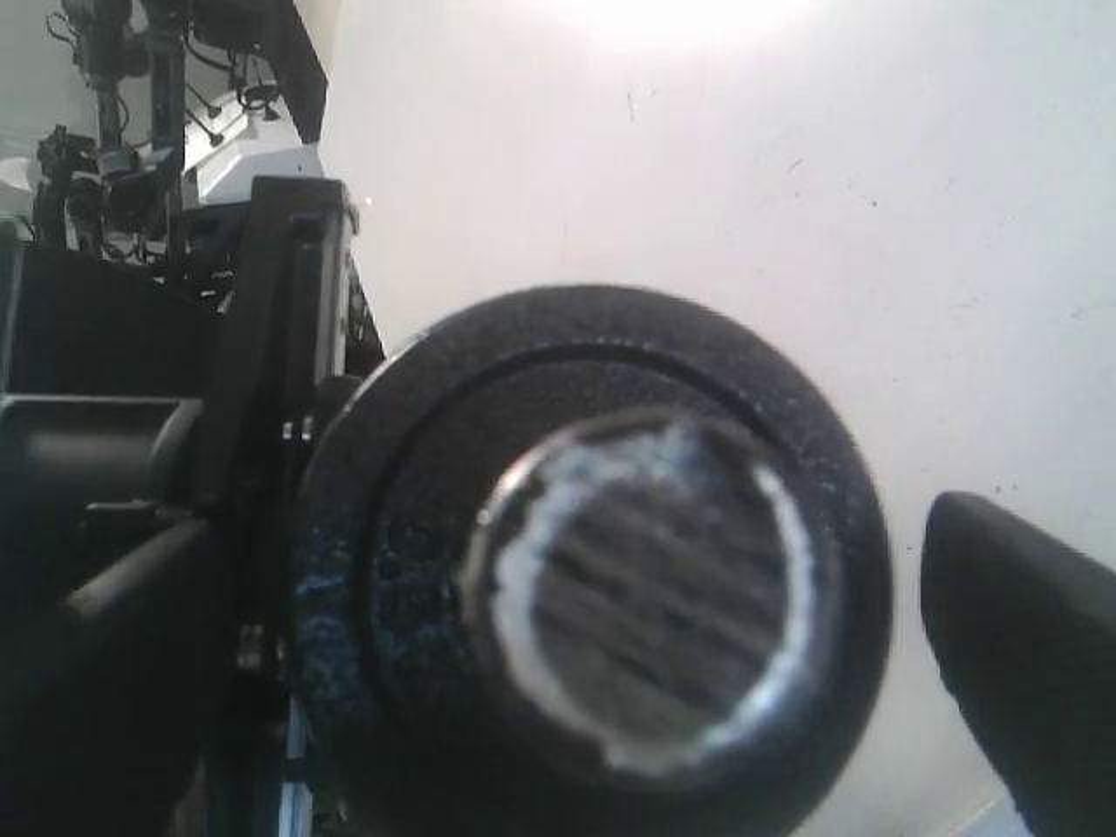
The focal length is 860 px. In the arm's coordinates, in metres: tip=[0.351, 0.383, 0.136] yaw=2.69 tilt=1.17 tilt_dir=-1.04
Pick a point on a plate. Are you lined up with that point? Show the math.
Plate: at (384, 578)
Where the gripper would land if lowered vertically: (1081, 600)
Gap right in the image ~ 0.013 m (measured parallel to the ground, though from here the point appears left of the landing spot)
Gap up in the image ~ 0.005 m
Image right, in the arm's axes = (cos(yaw), sin(yaw)) = (cos(2.69), sin(2.69)) = (-0.900, 0.436)
Image up, in the arm's axes = (-sin(yaw), cos(yaw)) = (-0.436, -0.900)
Move = gap right * image right + gap up * image up = 0.013 * (-0.900, 0.436) + 0.005 * (-0.436, -0.900) = (-0.014, 0.001) m
Goal = tip + move = (0.351, 0.383) + (-0.014, 0.001) = (0.337, 0.384) m
Distance to move = sqrt((-0.014)**2 + 0.001**2) = 0.014 m
Lined up (within 0.02 m)? 0.014 < 0.02, so yes
